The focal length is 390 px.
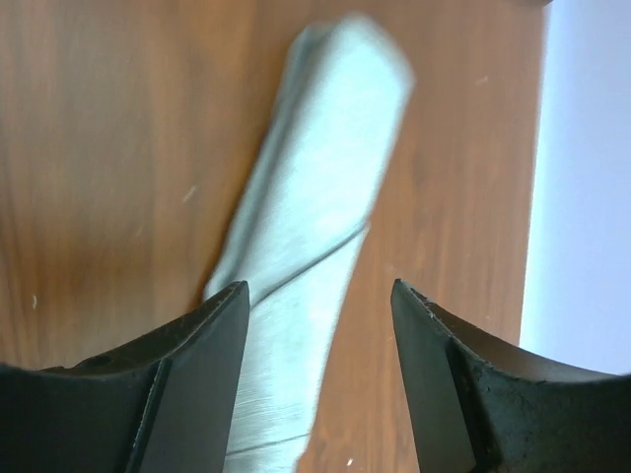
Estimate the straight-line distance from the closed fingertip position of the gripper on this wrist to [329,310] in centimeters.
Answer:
9.0

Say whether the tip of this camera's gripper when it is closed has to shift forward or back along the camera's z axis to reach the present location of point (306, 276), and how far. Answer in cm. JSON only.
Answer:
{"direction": "forward", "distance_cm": 7.7}

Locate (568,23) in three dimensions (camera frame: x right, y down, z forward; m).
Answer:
(0.348, -0.312, 0.544)

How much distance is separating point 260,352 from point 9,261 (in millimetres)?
118

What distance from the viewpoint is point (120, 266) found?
17.7cm

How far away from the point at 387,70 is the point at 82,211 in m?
0.183

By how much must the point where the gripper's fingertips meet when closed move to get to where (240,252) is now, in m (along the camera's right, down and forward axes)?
(-0.042, -0.013, 0.054)

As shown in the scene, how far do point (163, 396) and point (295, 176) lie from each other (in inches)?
6.16

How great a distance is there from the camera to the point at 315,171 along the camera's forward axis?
0.222 metres

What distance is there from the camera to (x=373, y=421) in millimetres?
335

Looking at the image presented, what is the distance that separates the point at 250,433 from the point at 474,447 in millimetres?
166

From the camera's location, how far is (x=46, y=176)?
153 mm

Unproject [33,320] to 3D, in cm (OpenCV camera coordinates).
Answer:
(-11.7, 3.2, 15.5)

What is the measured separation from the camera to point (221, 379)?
0.106 m

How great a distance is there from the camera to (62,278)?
16.1 centimetres

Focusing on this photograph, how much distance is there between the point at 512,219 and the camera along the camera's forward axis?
0.531m

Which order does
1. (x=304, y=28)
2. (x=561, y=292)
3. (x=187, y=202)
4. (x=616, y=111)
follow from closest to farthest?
1. (x=187, y=202)
2. (x=304, y=28)
3. (x=616, y=111)
4. (x=561, y=292)

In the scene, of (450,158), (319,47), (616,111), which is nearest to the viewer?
(319,47)

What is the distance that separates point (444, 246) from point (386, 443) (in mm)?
197

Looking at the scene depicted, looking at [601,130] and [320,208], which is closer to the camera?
[320,208]

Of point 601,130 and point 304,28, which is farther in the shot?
point 601,130

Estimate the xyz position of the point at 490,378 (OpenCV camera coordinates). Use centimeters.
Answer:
(2.7, 2.2, 6.1)

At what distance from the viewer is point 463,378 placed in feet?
0.240

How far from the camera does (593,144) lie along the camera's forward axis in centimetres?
54.1

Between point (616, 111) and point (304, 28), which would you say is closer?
point (304, 28)

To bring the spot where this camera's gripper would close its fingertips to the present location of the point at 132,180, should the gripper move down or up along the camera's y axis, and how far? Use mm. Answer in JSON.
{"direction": "up", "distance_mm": 46}

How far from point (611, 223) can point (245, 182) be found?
0.550m
